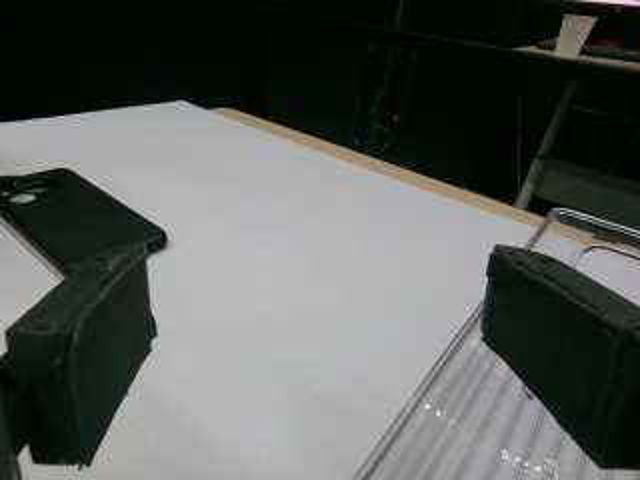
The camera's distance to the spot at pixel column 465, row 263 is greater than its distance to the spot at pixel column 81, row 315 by 29.4 centimeters.
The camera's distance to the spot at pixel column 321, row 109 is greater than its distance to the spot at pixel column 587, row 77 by 74.2 centimeters.
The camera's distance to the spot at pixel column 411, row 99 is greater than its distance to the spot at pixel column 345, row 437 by 187.5 centimeters.
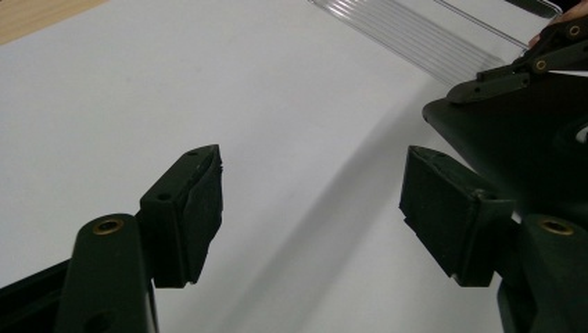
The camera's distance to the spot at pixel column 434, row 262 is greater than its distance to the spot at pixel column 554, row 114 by 7.5 centimeters.
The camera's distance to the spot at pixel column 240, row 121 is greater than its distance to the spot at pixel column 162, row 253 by 20.3 centimeters.
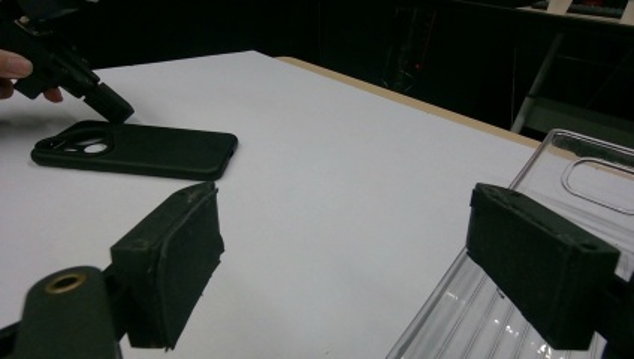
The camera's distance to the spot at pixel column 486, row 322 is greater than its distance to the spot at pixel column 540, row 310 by 11.5 centimeters.
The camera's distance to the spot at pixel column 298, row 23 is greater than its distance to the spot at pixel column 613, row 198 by 120.0 centimeters.
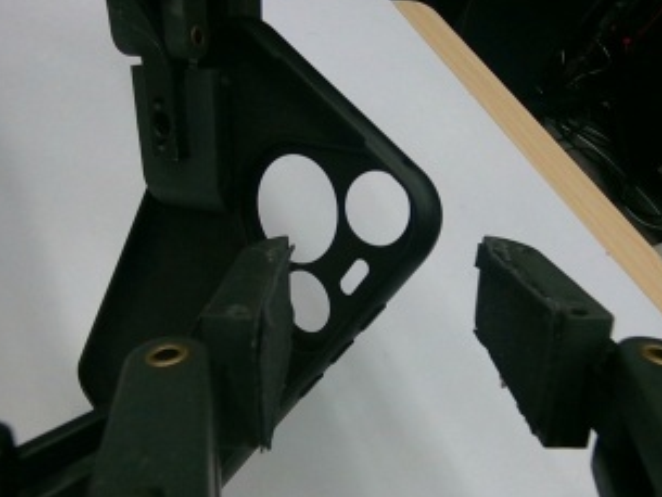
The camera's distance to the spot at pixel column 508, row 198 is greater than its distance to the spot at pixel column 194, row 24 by 27.5 centimeters.
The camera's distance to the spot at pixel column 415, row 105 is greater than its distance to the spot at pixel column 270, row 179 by 10.5 centimeters.
